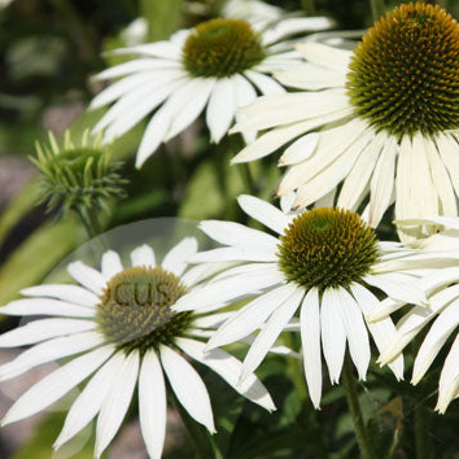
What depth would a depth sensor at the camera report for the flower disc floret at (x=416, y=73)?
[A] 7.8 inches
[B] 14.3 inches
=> B
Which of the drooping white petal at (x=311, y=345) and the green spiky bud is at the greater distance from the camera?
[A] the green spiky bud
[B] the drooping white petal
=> A
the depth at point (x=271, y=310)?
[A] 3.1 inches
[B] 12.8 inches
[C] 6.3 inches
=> B
